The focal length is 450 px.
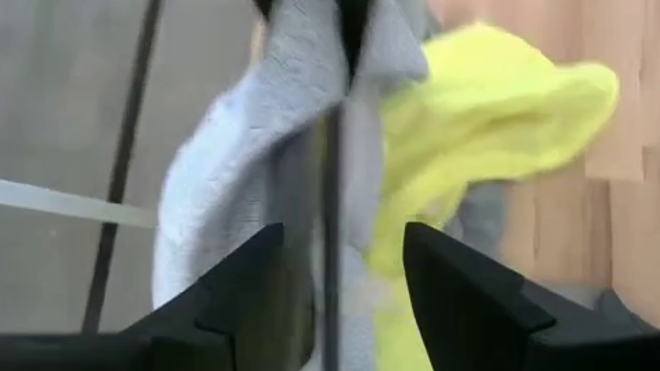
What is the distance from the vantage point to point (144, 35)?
1.705m

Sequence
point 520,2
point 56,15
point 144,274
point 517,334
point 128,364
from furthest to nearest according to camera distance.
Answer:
point 56,15 > point 144,274 > point 520,2 > point 517,334 > point 128,364

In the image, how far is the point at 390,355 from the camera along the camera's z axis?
380mm

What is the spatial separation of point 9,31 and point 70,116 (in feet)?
2.272

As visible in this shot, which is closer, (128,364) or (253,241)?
(128,364)

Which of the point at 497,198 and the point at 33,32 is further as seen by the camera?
the point at 33,32

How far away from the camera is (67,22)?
6.151ft

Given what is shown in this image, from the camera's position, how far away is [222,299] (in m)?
0.067

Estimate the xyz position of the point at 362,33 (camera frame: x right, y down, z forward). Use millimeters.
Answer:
(10, -49, 142)

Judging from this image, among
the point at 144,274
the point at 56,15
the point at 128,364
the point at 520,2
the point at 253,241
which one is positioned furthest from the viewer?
the point at 56,15

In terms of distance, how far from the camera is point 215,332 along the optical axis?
0.190ft

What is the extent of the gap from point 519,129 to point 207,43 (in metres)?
1.411

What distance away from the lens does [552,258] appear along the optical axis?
0.401 meters

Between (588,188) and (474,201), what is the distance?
0.096m

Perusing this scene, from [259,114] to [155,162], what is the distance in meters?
1.557

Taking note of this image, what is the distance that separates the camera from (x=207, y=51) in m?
1.584

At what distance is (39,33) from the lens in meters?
1.924

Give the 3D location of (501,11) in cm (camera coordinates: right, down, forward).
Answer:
(17.4, -17.8, 45.9)

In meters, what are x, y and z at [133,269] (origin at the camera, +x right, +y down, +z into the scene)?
(-0.667, 0.284, 1.501)

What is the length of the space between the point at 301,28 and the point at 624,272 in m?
0.375

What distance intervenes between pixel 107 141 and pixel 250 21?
707 mm

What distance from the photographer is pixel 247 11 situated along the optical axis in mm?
1561

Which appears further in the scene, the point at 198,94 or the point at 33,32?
the point at 33,32
